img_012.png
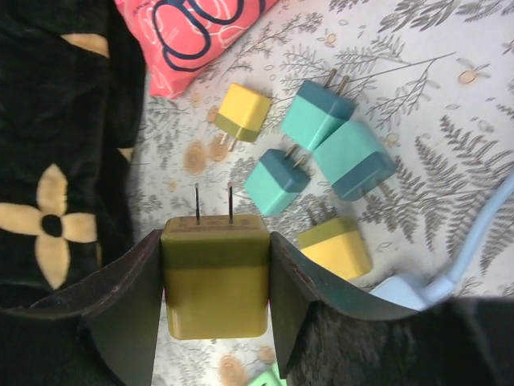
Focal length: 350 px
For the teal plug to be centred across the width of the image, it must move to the left.
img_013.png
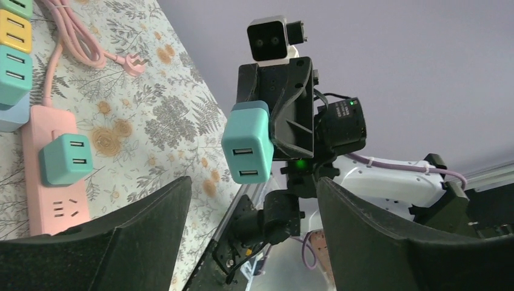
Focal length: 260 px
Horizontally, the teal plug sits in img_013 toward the left.
